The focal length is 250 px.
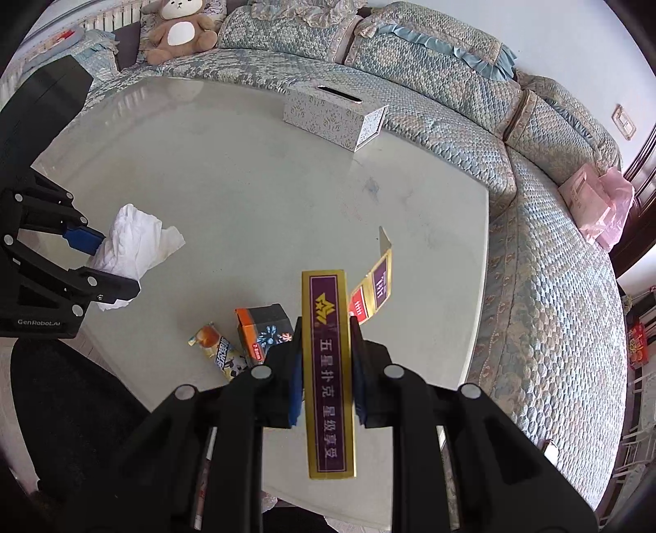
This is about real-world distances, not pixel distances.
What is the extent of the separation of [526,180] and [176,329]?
114.3cm

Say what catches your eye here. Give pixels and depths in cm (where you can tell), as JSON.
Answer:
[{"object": "tissue", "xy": [135, 242], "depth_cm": 12.8}, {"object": "quilted blue-green sofa", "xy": [532, 205], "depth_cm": 63.7}, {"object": "pink bag", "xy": [598, 205]}, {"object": "teddy bear", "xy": [180, 28]}, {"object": "gold-and-purple playing card box", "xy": [328, 369], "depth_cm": 8.5}]

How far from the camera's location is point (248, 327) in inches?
8.65

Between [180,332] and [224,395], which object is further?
[180,332]

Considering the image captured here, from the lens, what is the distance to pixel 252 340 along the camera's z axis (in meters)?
0.215

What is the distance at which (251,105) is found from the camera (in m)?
0.515

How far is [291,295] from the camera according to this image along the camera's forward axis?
288mm

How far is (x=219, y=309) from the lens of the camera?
0.864ft

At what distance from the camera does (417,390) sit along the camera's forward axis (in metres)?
0.065

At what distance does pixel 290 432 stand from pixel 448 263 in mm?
315

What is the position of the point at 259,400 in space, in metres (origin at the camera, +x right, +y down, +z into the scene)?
(-0.021, 0.042, 0.066)

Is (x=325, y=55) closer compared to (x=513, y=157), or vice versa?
(x=513, y=157)

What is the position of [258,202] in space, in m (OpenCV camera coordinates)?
(-0.102, -0.088, 0.353)

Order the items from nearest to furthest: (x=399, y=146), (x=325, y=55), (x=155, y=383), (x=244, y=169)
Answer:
1. (x=155, y=383)
2. (x=244, y=169)
3. (x=399, y=146)
4. (x=325, y=55)

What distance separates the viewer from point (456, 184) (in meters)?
0.473

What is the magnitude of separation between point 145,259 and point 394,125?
31.58 inches

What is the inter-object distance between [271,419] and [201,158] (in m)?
0.454

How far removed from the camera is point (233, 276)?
287mm
